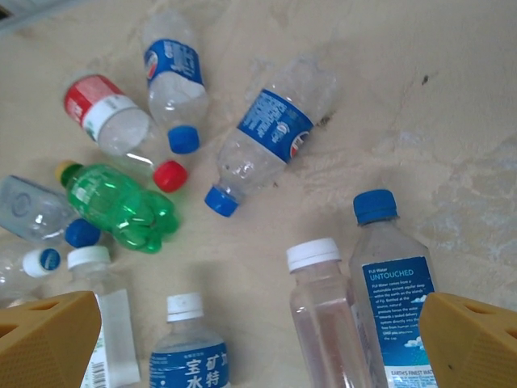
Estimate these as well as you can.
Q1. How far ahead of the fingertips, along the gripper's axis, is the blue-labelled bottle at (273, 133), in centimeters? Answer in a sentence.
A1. Along the tool axis, the blue-labelled bottle at (273, 133) sits beyond the tool tip by 18.7 cm.

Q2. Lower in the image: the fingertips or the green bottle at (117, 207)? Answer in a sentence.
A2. In the image, the fingertips appear lower than the green bottle at (117, 207).

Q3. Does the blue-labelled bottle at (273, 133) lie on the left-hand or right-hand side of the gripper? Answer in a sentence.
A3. With the gripper as reference, the blue-labelled bottle at (273, 133) sits to the right.

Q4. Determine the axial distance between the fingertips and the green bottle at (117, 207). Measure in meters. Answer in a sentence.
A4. The remaining forward travel before the fingers are even with the green bottle at (117, 207) is 0.193 m.

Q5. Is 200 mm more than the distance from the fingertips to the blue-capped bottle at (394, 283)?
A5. yes

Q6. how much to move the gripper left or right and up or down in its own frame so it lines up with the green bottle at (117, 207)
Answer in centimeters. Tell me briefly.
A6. It's 13.6 cm left and 7.7 cm down.

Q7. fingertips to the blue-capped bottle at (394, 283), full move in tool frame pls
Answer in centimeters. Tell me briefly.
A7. Move 8.6 cm right, 7.0 cm down and 8.6 cm forward.

